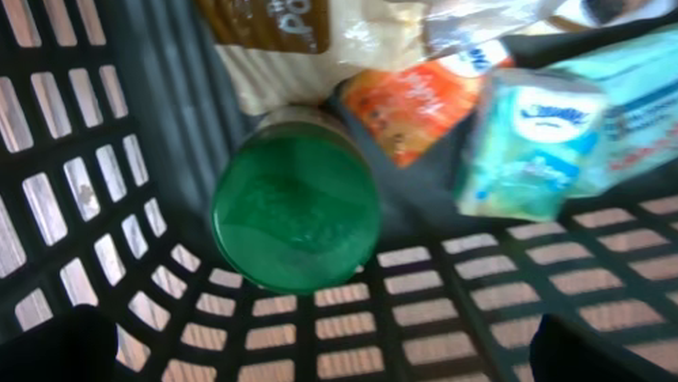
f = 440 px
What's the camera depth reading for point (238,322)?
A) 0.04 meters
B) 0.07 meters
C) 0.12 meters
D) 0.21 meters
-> D) 0.21 meters
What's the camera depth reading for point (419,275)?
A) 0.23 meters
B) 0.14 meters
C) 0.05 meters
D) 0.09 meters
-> A) 0.23 meters
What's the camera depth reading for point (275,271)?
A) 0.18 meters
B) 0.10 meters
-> A) 0.18 meters
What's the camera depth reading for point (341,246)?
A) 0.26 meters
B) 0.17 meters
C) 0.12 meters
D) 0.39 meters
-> B) 0.17 meters
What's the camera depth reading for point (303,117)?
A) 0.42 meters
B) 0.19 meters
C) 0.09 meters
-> B) 0.19 meters
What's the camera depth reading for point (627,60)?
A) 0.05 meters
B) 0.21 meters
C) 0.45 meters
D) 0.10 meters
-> B) 0.21 meters
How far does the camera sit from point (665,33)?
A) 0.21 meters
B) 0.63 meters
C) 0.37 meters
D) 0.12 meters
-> A) 0.21 meters
